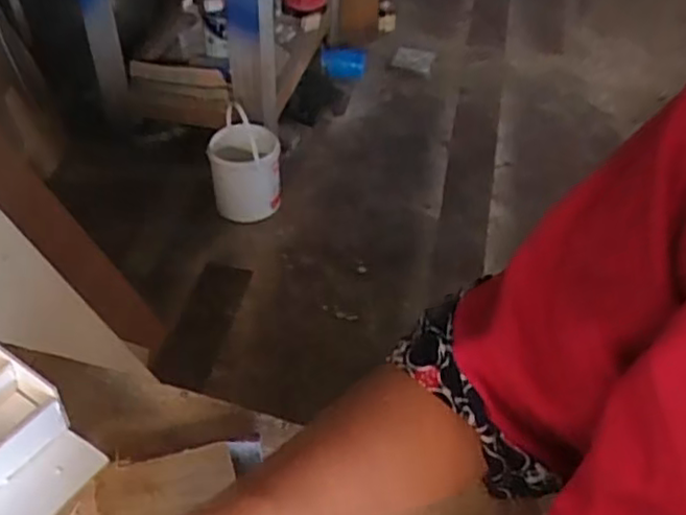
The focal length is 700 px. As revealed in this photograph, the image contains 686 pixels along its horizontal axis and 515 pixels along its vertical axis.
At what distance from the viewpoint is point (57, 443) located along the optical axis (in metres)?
0.483

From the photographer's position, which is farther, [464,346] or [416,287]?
[416,287]

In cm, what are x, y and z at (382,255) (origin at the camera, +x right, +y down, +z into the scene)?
(11.9, 0.1, 230.5)

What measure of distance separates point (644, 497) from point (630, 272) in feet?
0.279

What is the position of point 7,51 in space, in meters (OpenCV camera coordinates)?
(-1.259, -0.768, 2.576)

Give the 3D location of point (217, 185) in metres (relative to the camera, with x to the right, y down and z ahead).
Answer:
(-0.475, -0.263, 2.617)

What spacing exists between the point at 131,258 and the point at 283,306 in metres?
0.524

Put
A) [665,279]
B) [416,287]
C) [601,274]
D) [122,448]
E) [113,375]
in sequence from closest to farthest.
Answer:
[665,279] → [601,274] → [122,448] → [113,375] → [416,287]

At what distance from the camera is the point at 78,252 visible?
181.7 cm

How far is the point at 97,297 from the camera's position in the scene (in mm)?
1898

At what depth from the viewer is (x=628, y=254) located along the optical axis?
29.2 cm

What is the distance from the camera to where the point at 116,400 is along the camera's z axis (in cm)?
56.9

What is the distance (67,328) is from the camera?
138.5 centimetres

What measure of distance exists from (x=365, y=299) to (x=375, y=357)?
20.1 centimetres

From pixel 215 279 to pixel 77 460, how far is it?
63.18 inches

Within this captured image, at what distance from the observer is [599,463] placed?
0.268 m

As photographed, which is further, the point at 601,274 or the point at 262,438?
the point at 262,438

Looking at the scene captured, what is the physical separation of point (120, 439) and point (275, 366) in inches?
53.24

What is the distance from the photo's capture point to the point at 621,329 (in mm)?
285

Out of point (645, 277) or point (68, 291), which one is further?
point (68, 291)

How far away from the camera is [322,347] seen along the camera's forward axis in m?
1.914

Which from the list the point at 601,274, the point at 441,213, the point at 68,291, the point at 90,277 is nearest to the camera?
the point at 601,274

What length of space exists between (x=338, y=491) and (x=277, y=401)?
157.8cm
